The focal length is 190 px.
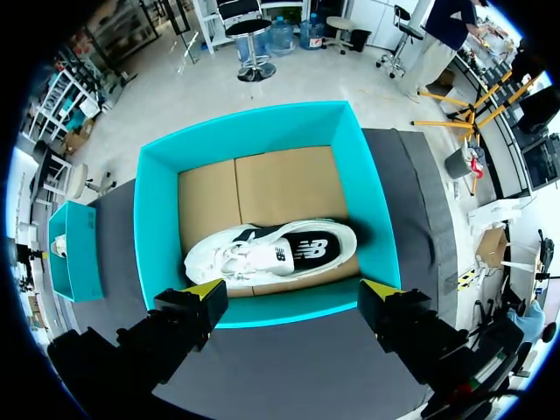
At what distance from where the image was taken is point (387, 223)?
221 mm

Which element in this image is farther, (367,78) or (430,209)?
(367,78)

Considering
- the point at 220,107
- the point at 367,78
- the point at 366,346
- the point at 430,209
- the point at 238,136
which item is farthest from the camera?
the point at 367,78

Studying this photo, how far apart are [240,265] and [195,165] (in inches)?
9.70

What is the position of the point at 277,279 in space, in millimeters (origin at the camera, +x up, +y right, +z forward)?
(-88, -22, 241)

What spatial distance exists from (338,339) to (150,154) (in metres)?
0.522

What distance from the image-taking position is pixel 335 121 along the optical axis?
292 millimetres

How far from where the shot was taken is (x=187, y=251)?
33.3 centimetres

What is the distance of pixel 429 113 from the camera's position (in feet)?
4.467

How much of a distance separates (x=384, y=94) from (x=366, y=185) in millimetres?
1800

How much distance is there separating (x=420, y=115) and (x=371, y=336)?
1989 millimetres

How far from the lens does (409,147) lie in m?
0.396

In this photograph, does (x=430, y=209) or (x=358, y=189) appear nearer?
(x=358, y=189)

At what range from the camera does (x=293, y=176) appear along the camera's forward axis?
0.364 metres

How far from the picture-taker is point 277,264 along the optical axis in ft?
0.832

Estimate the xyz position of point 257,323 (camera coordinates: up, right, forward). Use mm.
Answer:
(-131, -44, 192)

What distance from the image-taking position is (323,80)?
1.380 m

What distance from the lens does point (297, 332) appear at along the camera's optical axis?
317mm

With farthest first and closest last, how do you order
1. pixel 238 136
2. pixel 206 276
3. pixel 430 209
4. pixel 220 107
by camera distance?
pixel 220 107
pixel 430 209
pixel 238 136
pixel 206 276

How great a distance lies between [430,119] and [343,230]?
6.680 ft

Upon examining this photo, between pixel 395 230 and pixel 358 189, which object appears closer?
pixel 358 189

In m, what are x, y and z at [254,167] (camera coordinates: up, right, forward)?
(0.098, -0.082, 0.364)

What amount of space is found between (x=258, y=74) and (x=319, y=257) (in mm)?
1819
